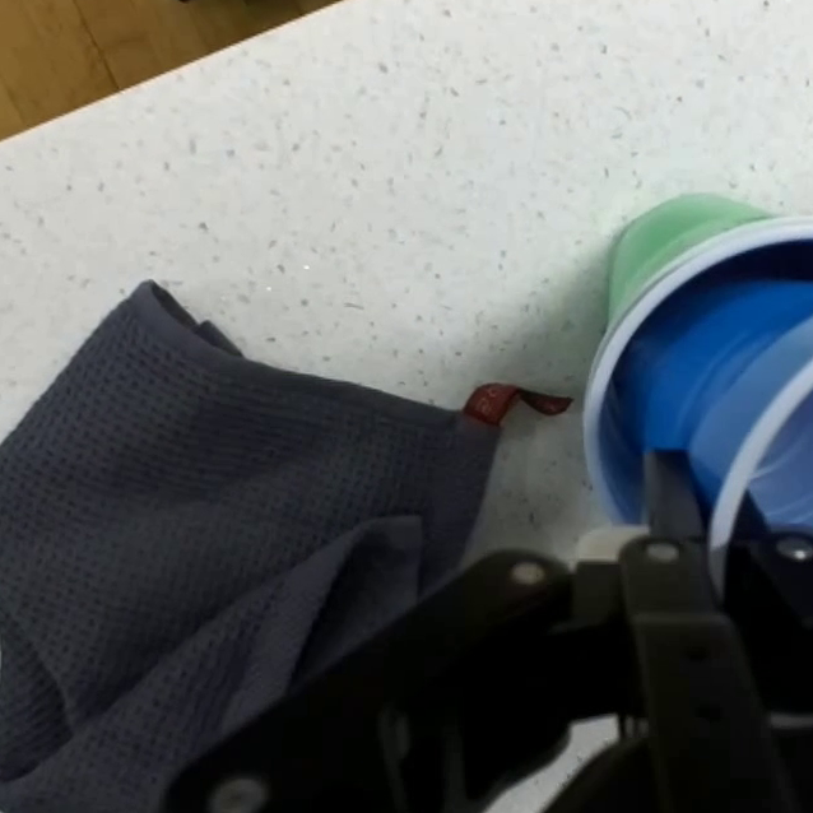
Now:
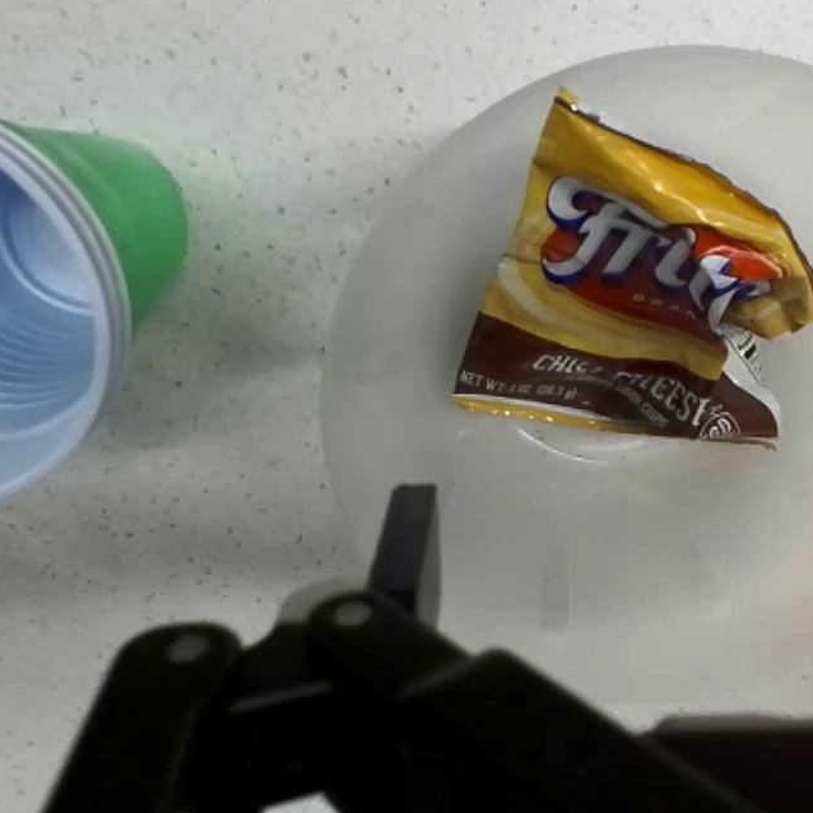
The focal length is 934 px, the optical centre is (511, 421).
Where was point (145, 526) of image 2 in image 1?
hidden
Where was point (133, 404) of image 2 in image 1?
hidden
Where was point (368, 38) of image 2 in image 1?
out of view
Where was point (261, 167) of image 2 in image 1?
[798, 168]
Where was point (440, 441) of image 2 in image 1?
out of view
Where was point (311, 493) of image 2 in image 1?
out of view
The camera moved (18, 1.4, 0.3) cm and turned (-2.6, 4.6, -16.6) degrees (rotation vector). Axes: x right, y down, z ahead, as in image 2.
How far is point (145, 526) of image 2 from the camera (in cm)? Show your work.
In image 1: hidden, so can't triangulate
Depth ≈ 36.4 cm
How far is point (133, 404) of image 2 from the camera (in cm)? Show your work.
In image 1: hidden, so can't triangulate
Depth ≈ 34.7 cm
